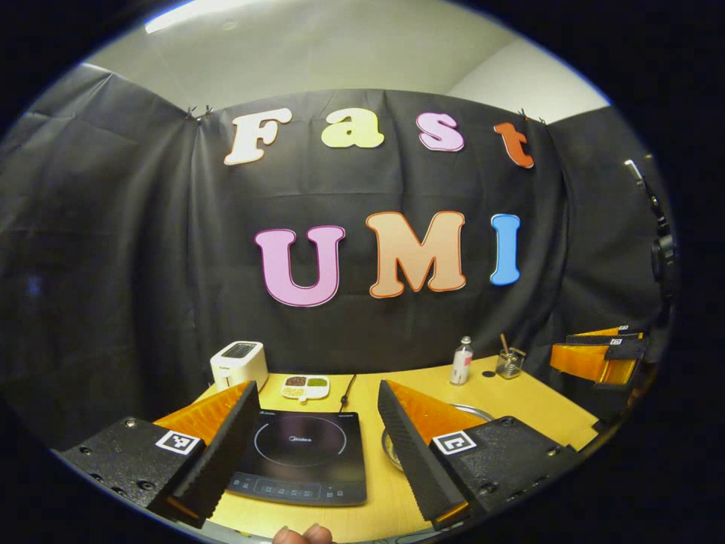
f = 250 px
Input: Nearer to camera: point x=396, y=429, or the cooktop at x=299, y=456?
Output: point x=396, y=429
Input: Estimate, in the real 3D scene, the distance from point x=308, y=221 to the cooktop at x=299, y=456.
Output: 732 mm
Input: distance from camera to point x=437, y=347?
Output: 816 mm
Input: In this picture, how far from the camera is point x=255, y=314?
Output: 762 mm
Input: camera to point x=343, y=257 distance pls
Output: 759 mm
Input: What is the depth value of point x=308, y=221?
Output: 747 mm
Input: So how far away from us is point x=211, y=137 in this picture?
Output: 710 mm
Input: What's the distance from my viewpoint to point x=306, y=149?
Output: 736 mm
